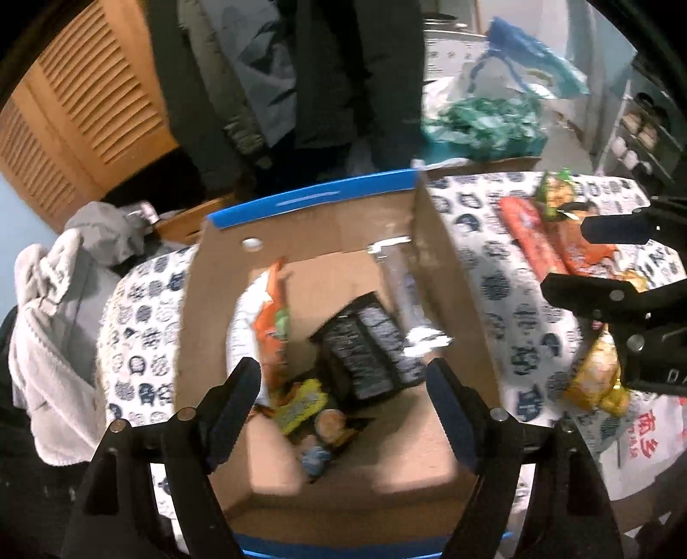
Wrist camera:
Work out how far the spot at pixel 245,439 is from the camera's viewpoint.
23.5 centimeters.

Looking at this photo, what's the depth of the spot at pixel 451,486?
18.3 centimeters.

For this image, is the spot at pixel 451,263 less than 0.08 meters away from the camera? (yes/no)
No.

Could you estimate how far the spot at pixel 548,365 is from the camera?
21.0 centimeters.

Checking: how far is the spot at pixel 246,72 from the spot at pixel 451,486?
65.4 centimeters.

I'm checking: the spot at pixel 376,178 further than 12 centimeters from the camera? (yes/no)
Yes.

